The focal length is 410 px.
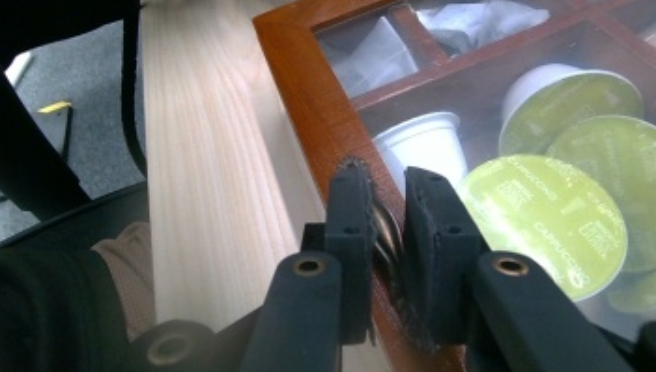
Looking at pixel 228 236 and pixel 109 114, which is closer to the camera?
pixel 228 236

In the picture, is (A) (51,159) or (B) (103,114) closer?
(A) (51,159)

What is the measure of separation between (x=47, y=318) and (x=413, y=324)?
25.9 cm

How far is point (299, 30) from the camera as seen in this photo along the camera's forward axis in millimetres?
177

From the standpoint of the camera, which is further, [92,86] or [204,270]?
[92,86]

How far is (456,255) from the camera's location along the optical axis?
0.08 metres

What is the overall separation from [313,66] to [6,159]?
0.36 meters

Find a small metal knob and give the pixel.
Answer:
[384,234]

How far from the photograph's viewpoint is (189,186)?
0.739 feet

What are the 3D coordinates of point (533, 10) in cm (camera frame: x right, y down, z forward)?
(9.0, -7.7, 17.0)

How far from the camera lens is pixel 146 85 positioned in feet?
0.92

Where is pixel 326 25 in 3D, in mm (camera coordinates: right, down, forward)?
(-1, -72, 180)

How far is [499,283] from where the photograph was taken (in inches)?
2.56

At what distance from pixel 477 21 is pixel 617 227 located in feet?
0.33

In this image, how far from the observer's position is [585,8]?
6.35 inches

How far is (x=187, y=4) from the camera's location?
323mm

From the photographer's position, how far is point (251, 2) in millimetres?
308

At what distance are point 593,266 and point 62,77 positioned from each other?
1.87m
